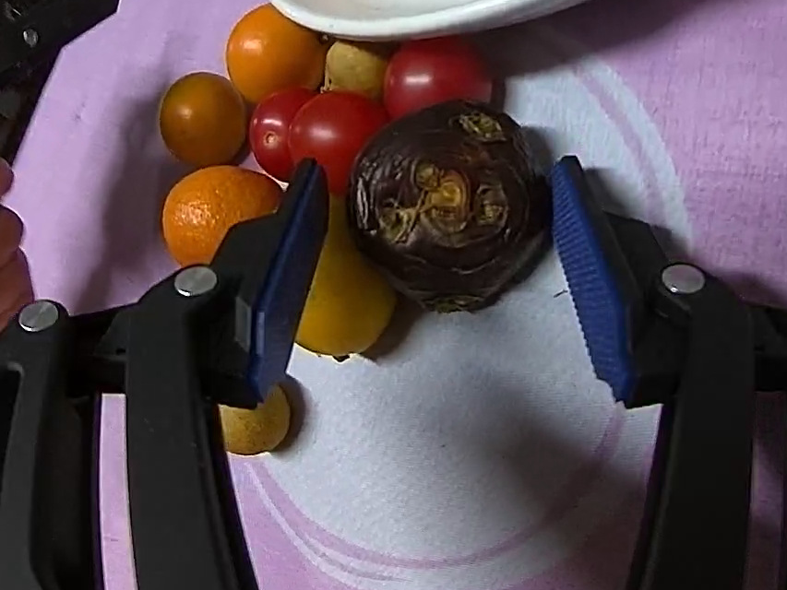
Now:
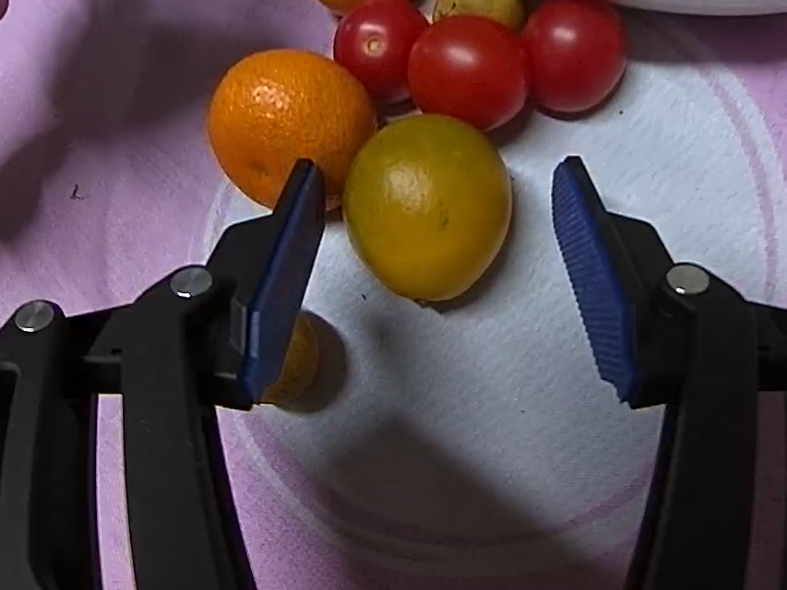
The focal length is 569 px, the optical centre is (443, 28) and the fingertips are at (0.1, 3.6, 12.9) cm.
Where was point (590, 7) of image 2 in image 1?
[437, 47]
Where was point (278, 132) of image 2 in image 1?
[197, 245]
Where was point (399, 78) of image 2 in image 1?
[297, 161]
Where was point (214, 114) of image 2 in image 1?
[165, 237]
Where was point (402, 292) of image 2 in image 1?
[315, 353]
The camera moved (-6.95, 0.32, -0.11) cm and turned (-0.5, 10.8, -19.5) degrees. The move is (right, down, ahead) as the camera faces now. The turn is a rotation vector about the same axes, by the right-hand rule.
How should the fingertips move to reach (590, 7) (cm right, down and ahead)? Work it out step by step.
In image 1: (437, 47)
Lens distortion: small
Corrected for the turn = (437, 47) rotated by (0.5, -10.8, 19.5) degrees = (325, 21)
Shift in x = 325 − 590 = -265 px
Pixels from centre = 325 − 443 = -118 px
Depth = (focal length × move right − pixels from centre × move ahead) ÷ shift = (569 × (-6.95) − (-118) × (-0.11)) ÷ (-265) = (-3954.55 − 12.98) ÷ (-265) = -3967.53 ÷ (-265) = 15.0 cm
Right of the camera ≈ 4.0 cm
Down from the camera ≈ -0.6 cm
Offset = (right, down, depth) − fingertips = (4.0, -0.6, 15.0) − (0.1, 3.6, 12.9) = (3.9, -4.2, 2.1) cm
If I closed now, would that point be between the fingertips? no
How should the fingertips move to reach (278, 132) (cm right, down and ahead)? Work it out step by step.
In image 1: (197, 245)
Lens distortion: too large to triangulate
Depth ≈ 12.5 cm
Right of the camera ≈ -3.8 cm
Down from the camera ≈ 2.4 cm
Offset = (right, down, depth) − fingertips = (-3.8, 2.4, 12.5) − (0.1, 3.6, 12.9) = (-3.9, -1.2, -0.4) cm
If I closed now, would that point be between the fingertips? maybe
